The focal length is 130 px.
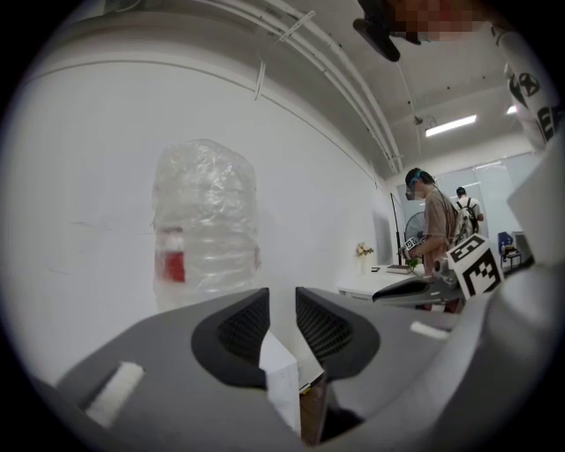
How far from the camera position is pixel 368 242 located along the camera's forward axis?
4.628ft

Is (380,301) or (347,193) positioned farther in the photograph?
(347,193)

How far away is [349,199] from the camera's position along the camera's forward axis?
1216 mm

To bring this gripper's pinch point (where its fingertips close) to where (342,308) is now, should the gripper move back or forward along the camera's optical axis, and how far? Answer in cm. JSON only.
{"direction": "back", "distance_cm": 4.6}

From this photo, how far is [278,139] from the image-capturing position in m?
0.736

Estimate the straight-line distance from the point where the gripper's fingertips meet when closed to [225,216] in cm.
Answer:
18.5

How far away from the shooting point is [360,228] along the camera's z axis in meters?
1.300

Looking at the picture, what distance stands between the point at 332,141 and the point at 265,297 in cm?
156.8

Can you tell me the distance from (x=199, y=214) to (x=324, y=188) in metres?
0.904

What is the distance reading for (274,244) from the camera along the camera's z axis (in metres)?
0.607

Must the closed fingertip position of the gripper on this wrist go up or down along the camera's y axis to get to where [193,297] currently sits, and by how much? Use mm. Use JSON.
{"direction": "down", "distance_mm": 72}

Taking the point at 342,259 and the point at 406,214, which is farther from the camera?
the point at 406,214

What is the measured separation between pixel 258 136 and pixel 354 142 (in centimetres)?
202.4

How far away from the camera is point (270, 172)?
25.93 inches

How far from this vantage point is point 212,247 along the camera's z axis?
21.5 cm

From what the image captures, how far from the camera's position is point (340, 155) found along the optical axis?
1.294 m

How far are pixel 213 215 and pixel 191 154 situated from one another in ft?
0.410

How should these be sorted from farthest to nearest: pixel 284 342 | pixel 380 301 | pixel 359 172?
pixel 359 172 → pixel 284 342 → pixel 380 301

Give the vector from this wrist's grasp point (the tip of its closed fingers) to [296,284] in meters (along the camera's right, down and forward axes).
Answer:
(0.051, 0.258, 0.538)

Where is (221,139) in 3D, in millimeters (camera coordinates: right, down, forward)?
(-289, -388, 509)

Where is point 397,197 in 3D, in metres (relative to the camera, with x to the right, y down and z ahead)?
(2.974, -0.714, 2.853)

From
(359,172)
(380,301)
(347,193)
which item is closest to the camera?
(380,301)

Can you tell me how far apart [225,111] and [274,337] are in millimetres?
983

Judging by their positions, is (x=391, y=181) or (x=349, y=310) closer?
(x=349, y=310)

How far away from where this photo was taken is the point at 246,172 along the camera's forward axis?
295 millimetres

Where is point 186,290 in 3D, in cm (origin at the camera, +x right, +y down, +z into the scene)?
(-16.8, 11.3, 18.4)

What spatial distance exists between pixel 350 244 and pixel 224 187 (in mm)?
1135
